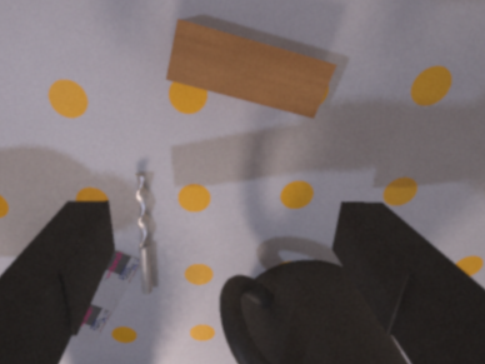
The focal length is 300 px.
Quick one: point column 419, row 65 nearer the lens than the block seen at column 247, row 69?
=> no
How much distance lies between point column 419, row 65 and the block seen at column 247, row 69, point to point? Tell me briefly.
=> Around 7.6 cm.
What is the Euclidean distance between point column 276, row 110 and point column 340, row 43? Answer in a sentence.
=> I get 3.7 cm.
